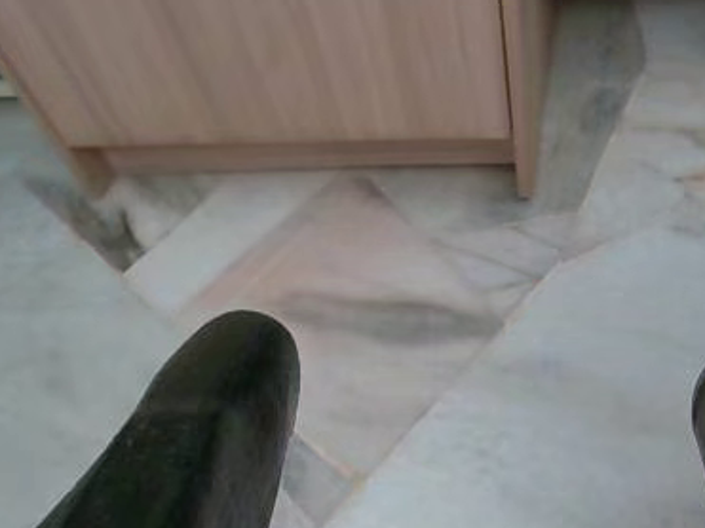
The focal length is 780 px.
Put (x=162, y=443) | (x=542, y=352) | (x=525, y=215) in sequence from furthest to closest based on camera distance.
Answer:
(x=525, y=215)
(x=542, y=352)
(x=162, y=443)

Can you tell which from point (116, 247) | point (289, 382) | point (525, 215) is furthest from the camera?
point (116, 247)

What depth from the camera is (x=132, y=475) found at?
6.7 centimetres

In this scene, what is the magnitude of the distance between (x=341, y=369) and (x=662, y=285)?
347mm

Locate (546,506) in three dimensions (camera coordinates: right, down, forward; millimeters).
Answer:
(171, 214, 650)

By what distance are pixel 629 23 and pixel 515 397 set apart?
2.065ft

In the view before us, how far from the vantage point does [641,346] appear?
734mm

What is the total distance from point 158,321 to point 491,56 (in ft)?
1.532

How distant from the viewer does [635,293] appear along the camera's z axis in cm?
77.7

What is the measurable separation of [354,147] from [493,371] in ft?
1.043

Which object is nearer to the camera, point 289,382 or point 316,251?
point 289,382

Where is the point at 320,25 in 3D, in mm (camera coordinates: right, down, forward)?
(-29, -229, 782)

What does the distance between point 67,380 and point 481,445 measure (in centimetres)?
46.8

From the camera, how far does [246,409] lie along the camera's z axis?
0.083 m

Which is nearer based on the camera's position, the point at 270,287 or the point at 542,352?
the point at 542,352

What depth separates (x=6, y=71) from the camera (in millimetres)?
932

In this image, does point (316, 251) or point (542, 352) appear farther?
point (316, 251)

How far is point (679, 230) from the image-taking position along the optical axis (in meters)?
0.818

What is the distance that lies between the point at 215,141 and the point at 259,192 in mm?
97

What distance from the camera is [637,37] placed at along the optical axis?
3.468 feet

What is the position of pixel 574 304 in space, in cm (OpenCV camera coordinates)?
(23.3, 4.3, 78.5)

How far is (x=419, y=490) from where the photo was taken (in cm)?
69.0

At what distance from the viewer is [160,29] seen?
0.834 meters
